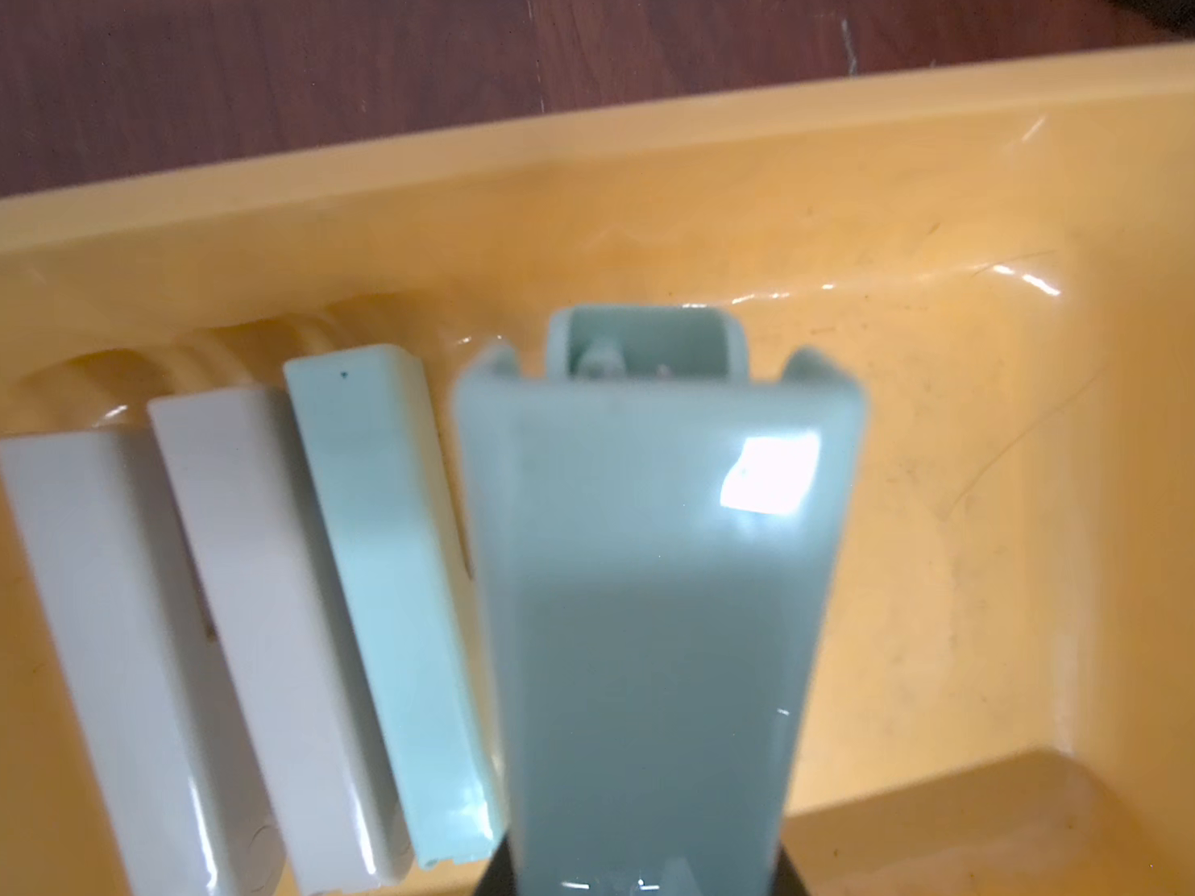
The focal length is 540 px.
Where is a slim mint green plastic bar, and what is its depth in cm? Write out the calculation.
Location: (358, 391)
Edge pixels: (349, 350), (469, 860)
Apparent span = √((469 − 349)² + (860 − 350)²) = 524 px
Real span ≈ 13.7 cm
Depth = focal length × real span / apparent span = 540 × 13.7 / 524 = 14.1 cm
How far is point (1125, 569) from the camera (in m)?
0.181
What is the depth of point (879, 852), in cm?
20.6
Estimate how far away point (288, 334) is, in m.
0.159
